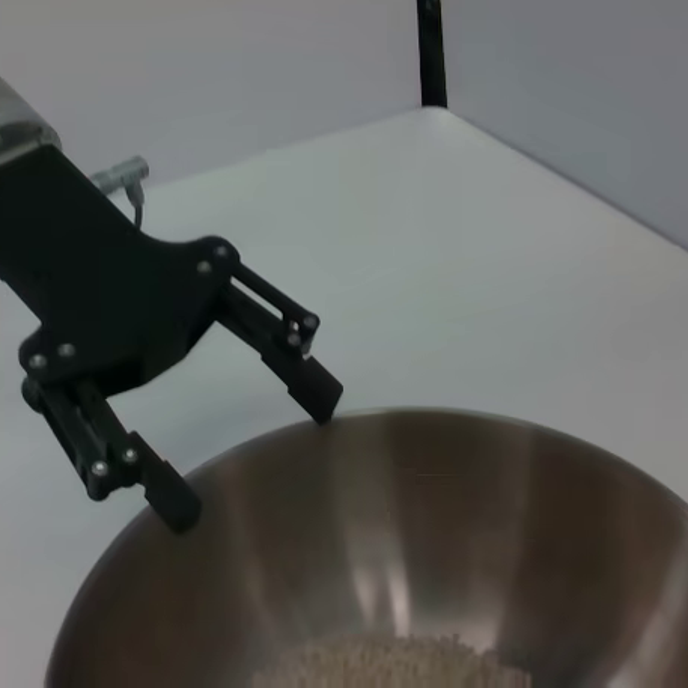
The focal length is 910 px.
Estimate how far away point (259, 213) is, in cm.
72.5
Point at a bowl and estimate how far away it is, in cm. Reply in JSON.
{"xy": [497, 533], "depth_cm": 35.8}
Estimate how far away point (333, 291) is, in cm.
61.2
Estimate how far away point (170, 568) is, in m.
0.35
